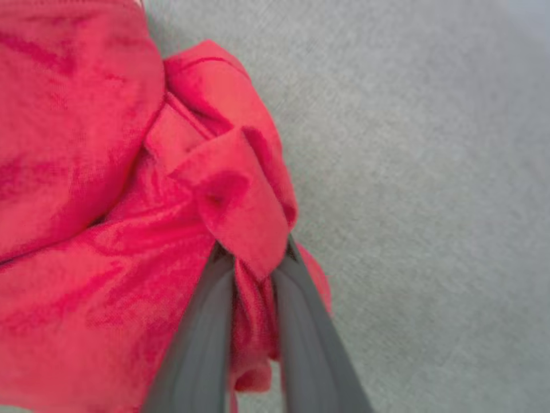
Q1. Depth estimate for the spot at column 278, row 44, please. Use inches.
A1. 6.4 inches

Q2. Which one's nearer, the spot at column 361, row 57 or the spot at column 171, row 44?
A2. The spot at column 171, row 44

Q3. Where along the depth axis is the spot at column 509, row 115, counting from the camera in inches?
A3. 7.7 inches

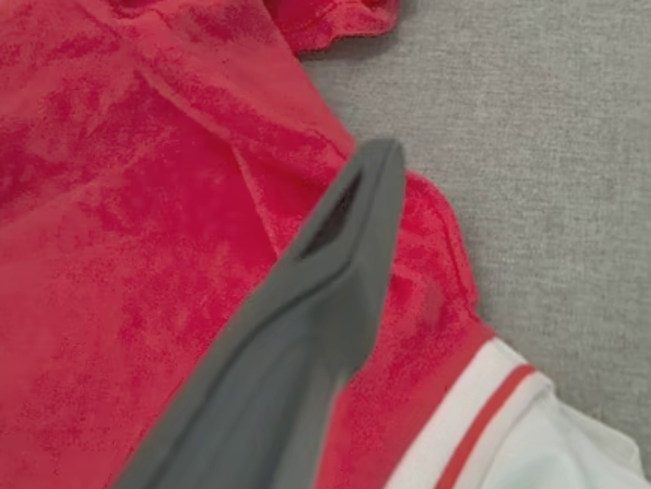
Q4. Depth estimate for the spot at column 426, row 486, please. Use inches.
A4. 5.9 inches

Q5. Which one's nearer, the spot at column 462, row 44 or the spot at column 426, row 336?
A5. The spot at column 426, row 336

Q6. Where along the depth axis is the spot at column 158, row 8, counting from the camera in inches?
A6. 8.8 inches

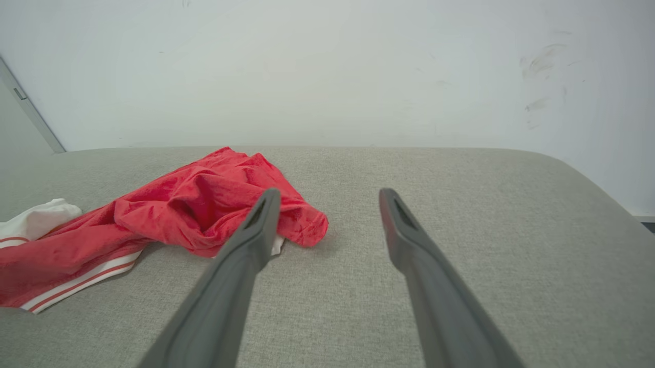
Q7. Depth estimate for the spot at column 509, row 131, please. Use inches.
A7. 22.3 inches

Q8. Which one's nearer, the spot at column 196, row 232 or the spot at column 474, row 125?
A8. The spot at column 196, row 232

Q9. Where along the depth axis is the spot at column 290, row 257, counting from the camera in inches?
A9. 9.7 inches

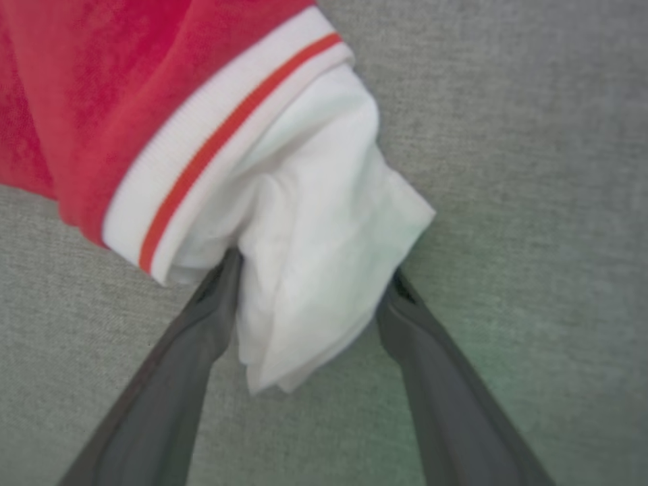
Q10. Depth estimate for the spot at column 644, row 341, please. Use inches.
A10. 3.5 inches

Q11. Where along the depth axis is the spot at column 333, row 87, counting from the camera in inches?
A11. 2.9 inches

